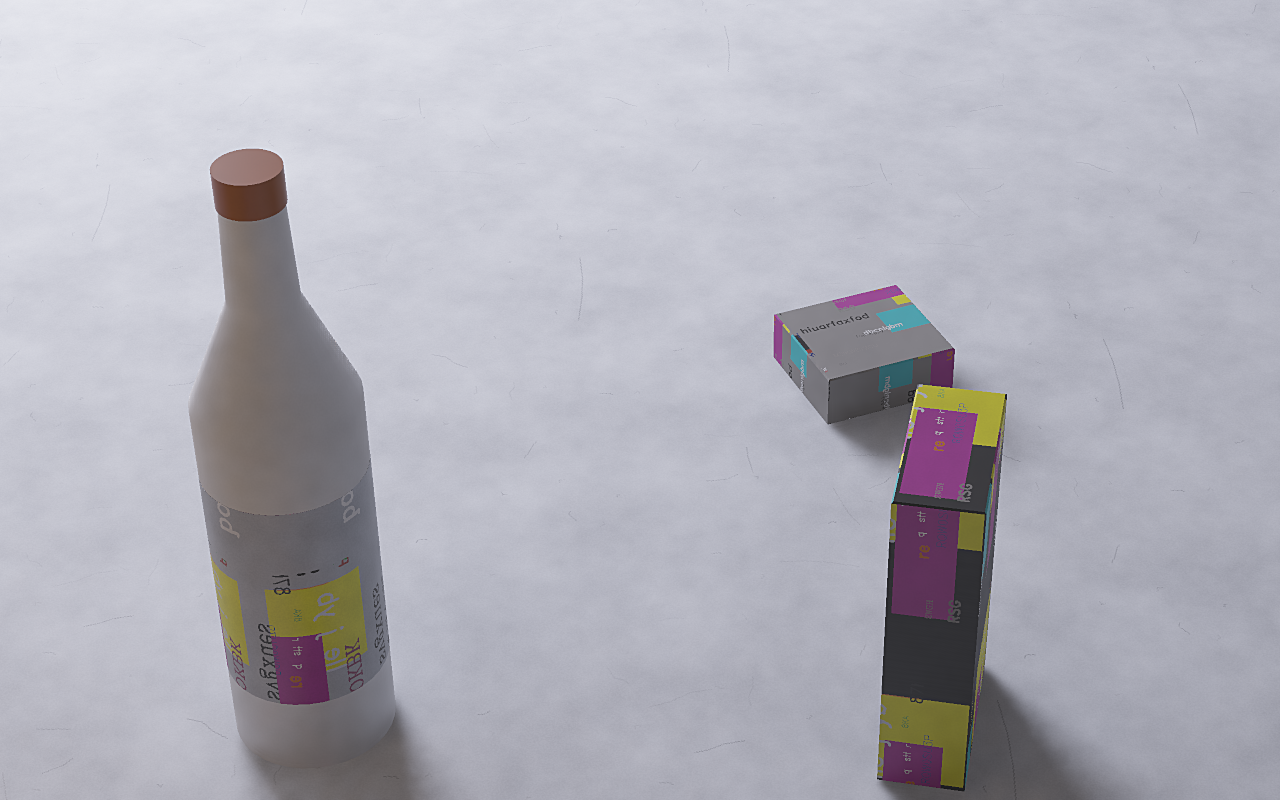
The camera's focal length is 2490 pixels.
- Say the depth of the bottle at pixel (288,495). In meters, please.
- approx. 1.07 m
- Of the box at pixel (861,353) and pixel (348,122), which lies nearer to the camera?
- the box at pixel (861,353)
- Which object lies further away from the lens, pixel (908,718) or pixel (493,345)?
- pixel (493,345)
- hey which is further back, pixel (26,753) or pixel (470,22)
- pixel (470,22)
